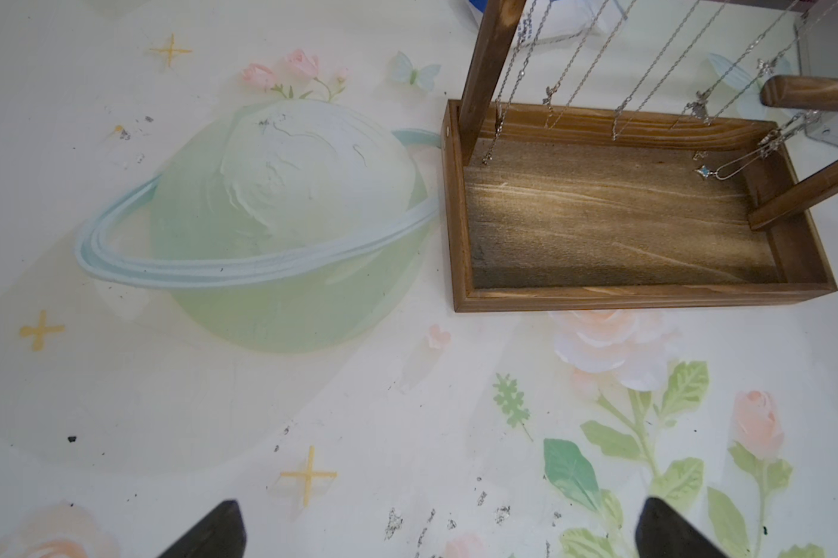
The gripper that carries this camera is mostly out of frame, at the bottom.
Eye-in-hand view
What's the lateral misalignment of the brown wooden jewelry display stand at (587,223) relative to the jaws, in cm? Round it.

It comes to 12 cm to the right.

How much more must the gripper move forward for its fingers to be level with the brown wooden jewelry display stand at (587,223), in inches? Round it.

10 in more.

